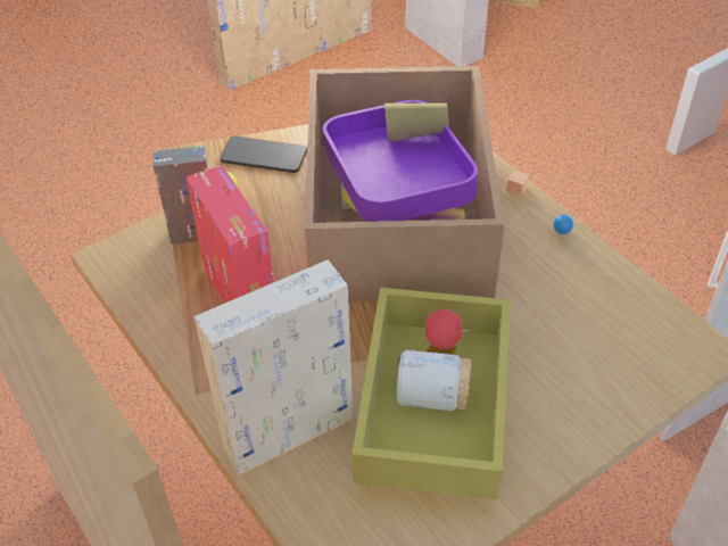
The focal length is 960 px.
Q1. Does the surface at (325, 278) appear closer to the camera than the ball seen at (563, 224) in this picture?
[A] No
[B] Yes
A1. [B] Yes

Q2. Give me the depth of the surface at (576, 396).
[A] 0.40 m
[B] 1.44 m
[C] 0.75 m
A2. [B] 1.44 m

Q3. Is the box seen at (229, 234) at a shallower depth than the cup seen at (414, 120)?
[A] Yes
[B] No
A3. [A] Yes

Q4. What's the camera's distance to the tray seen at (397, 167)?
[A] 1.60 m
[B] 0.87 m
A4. [A] 1.60 m

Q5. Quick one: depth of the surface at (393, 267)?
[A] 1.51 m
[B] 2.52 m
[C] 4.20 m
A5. [A] 1.51 m

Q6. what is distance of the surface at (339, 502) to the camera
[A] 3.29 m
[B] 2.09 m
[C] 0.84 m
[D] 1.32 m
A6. [D] 1.32 m

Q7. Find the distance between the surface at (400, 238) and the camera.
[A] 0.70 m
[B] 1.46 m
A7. [B] 1.46 m

